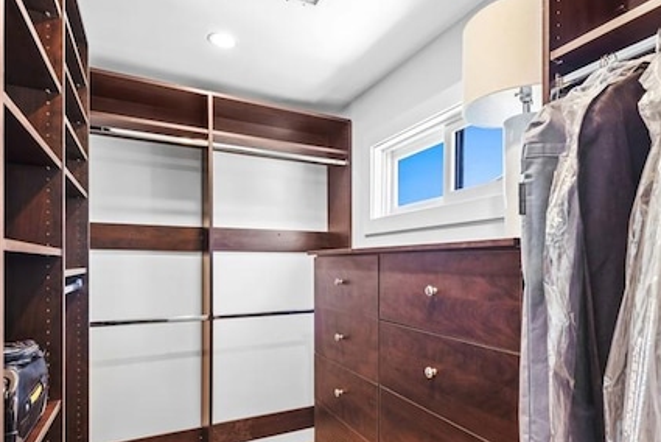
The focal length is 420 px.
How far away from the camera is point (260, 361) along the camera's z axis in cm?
263

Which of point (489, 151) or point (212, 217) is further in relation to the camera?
point (212, 217)

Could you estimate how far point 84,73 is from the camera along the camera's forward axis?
1.80m

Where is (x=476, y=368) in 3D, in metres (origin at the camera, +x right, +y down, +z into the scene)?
(0.36, 0.36, 0.98)

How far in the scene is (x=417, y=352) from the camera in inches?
46.7

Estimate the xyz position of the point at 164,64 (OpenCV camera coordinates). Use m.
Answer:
(-0.90, -0.84, 2.39)

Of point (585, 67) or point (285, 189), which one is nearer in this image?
point (585, 67)

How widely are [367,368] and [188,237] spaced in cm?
147

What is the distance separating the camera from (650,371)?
602 mm

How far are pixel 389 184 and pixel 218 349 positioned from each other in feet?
4.76

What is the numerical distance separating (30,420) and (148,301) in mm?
1468

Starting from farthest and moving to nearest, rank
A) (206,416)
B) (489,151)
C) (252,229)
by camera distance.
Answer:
(252,229) > (206,416) > (489,151)

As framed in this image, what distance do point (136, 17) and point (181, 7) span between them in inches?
9.7

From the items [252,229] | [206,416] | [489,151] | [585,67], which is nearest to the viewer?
[585,67]

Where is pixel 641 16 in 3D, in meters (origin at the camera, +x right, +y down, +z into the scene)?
(0.59, -0.39, 0.80)

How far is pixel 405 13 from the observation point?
183cm

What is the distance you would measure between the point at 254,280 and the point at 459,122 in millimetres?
1541

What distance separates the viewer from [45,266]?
3.93ft

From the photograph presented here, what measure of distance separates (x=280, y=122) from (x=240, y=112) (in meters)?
0.27

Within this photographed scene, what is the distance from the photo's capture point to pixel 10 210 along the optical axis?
1.18 metres

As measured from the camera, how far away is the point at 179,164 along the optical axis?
8.21ft

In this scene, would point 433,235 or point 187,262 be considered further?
point 187,262

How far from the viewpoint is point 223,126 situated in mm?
2675
